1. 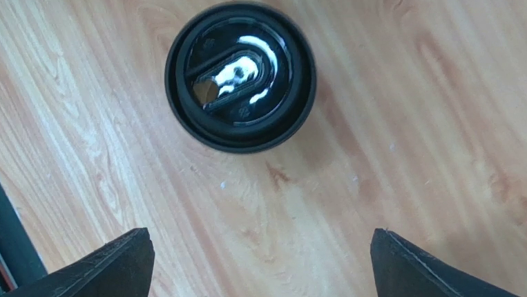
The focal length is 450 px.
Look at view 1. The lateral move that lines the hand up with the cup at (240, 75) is 1.3 cm left.
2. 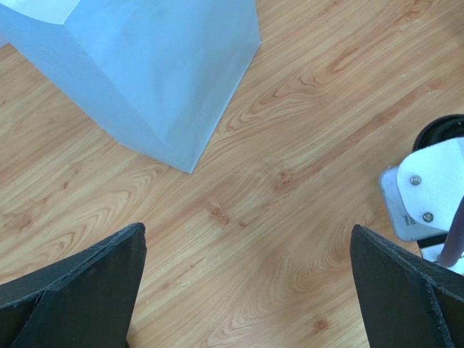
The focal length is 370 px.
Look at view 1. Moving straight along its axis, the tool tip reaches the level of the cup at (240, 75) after 12.7 cm.
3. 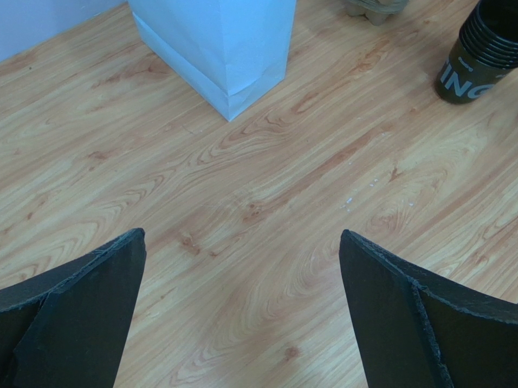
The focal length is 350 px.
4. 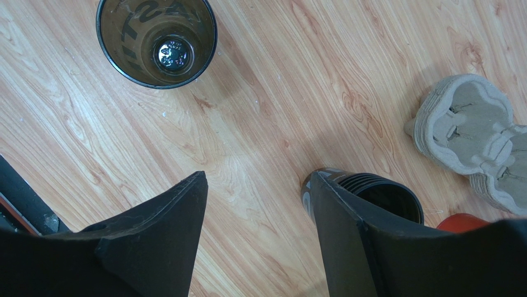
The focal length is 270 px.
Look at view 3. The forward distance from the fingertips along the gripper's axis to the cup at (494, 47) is 30.9 cm.
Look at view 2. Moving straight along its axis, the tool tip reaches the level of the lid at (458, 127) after 17.5 cm.
